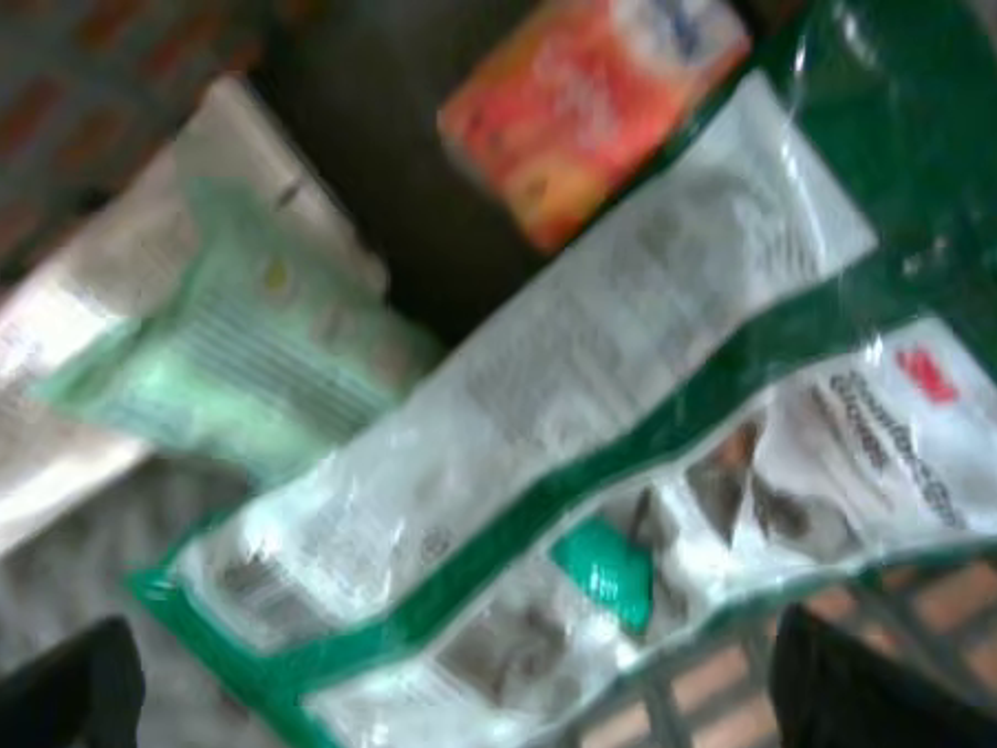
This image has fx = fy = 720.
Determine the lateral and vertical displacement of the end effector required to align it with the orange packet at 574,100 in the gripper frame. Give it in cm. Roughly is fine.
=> right by 3 cm, up by 6 cm
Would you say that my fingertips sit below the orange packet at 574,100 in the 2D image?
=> yes
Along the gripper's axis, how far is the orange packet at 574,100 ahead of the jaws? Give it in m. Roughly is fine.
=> about 0.13 m
